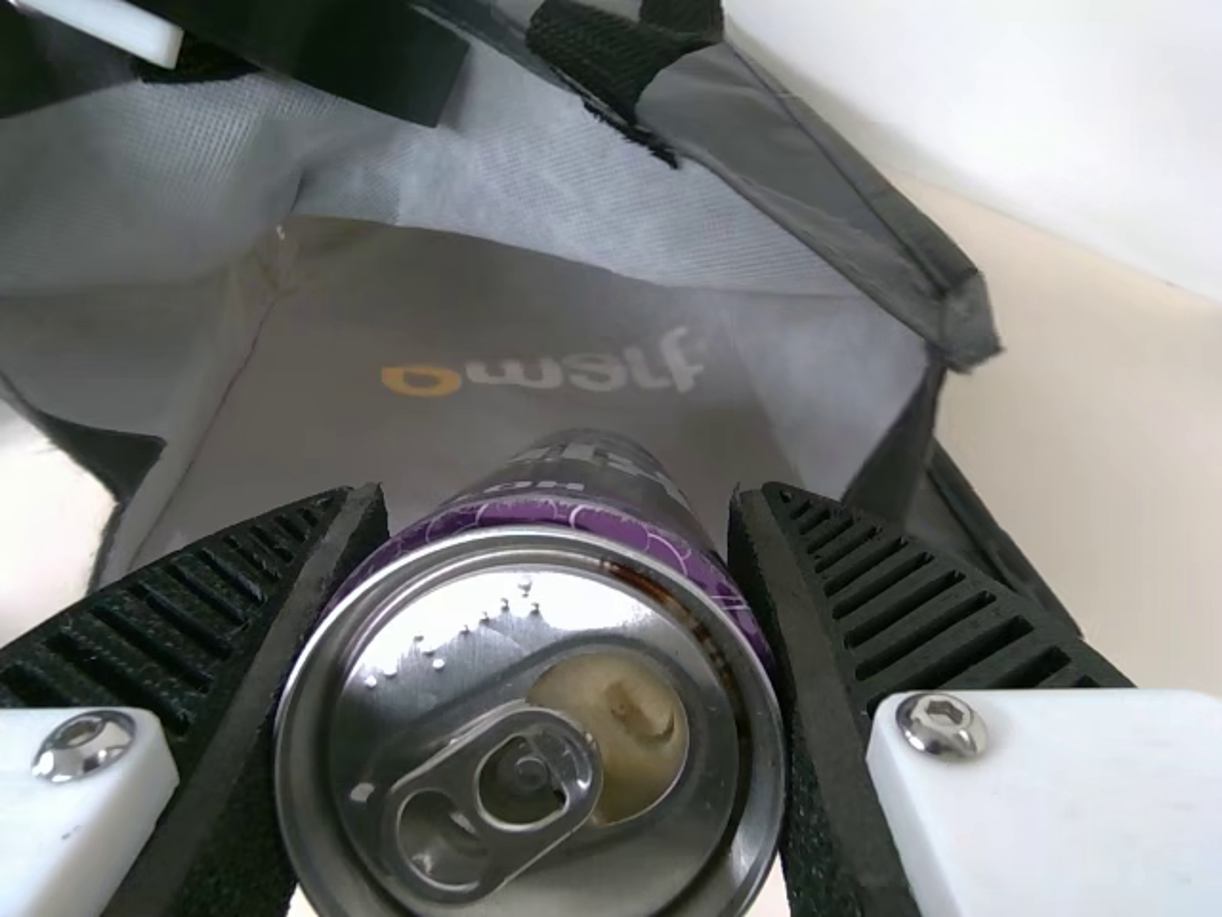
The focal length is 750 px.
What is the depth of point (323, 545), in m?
0.10
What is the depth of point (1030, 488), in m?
0.34
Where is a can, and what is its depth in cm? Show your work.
Position in the image: (527, 725)
Edges: (293, 673), (766, 673)
Span in the image = 766 - 293 = 473 px
Actual span ~ 5.0 cm
Distance from the camera = focal length * actual span / span in the image = 750 * 5.0 / 473 = 7.9 cm
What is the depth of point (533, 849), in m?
0.07
